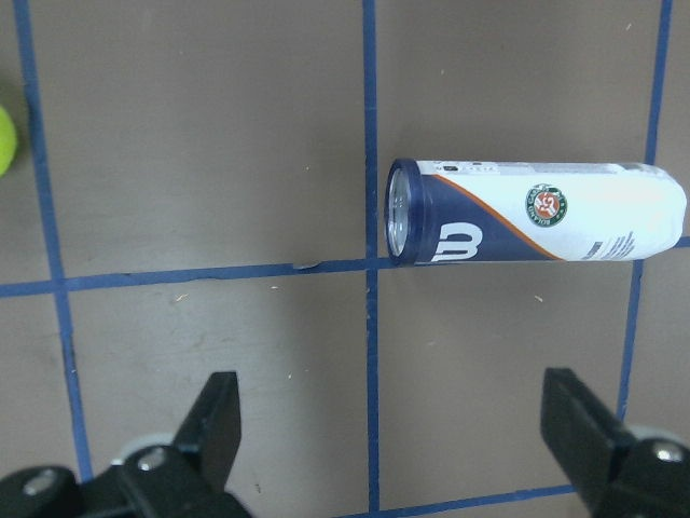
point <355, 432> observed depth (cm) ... 43.7
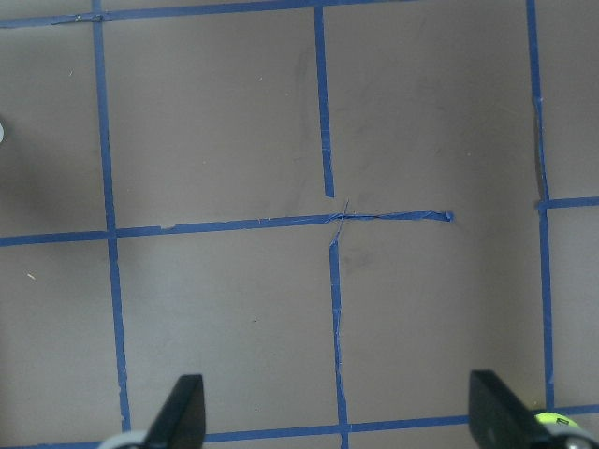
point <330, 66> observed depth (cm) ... 48.1
